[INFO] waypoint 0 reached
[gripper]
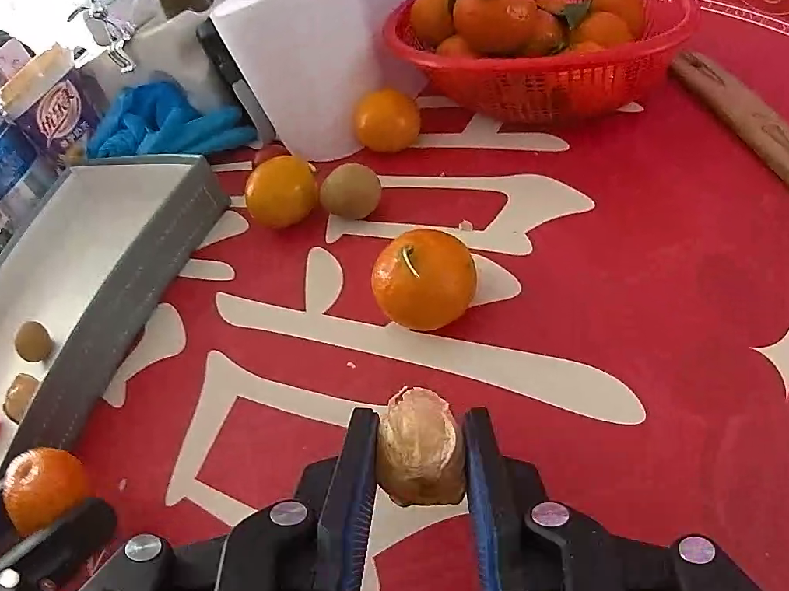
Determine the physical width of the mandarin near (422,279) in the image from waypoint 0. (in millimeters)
36 millimetres
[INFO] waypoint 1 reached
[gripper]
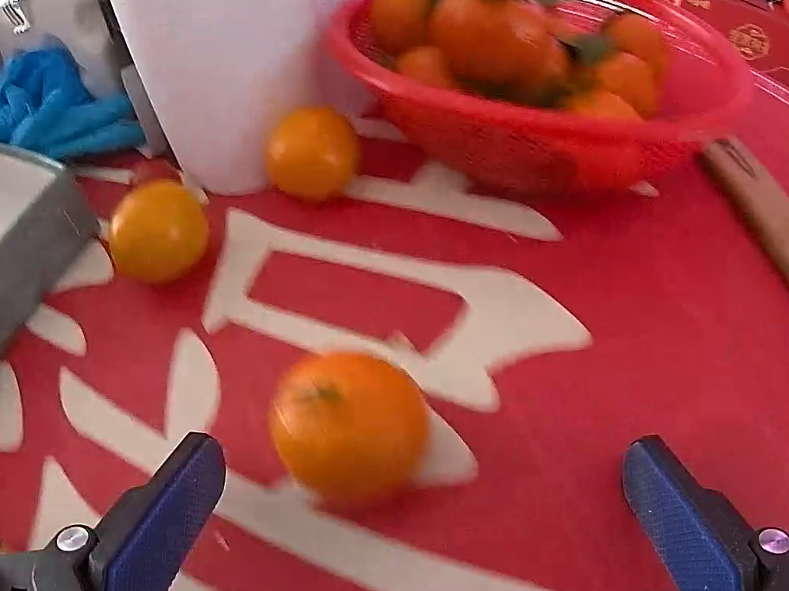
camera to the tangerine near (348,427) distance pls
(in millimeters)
95 millimetres
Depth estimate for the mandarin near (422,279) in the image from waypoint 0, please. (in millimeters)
155 millimetres
